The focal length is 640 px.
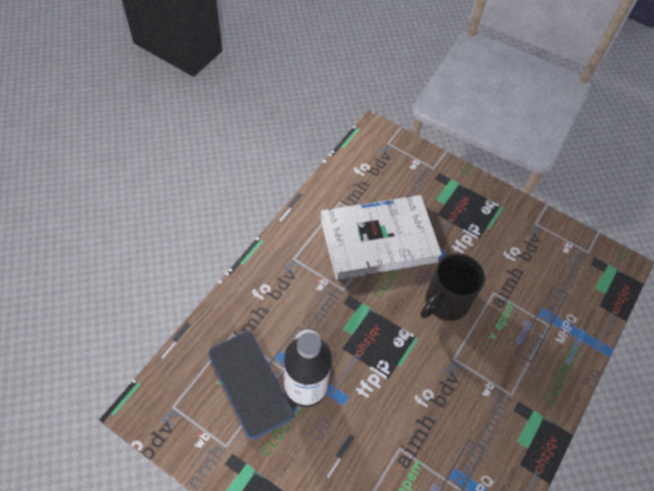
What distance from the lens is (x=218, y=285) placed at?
3.371 ft

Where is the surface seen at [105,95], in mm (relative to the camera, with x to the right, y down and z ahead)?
(-859, -580, 2458)

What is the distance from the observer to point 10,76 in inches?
97.70

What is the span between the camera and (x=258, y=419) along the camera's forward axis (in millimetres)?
915

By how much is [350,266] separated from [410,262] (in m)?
0.10

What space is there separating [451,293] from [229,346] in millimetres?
343

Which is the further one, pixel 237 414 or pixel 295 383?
pixel 237 414

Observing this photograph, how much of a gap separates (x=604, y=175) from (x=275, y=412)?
189.9 centimetres

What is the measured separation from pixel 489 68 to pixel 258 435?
58.37 inches

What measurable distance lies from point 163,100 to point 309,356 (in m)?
1.90

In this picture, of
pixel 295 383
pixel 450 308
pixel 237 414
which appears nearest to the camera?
pixel 295 383

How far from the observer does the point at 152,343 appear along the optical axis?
196.2cm

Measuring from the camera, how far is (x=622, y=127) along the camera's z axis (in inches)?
98.62

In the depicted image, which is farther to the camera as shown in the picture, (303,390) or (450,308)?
(450,308)

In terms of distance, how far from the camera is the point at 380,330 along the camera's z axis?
1.00 meters

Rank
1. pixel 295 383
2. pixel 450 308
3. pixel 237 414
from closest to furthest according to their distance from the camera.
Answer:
1. pixel 295 383
2. pixel 237 414
3. pixel 450 308

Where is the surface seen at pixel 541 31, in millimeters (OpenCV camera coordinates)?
(645, -643, 1928)

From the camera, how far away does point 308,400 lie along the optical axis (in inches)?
35.66

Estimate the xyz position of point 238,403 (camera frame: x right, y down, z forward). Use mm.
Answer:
(-129, 229, 924)

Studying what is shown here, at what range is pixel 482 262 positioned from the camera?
3.522 feet

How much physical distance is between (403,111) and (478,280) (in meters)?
1.61

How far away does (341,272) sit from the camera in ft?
3.37
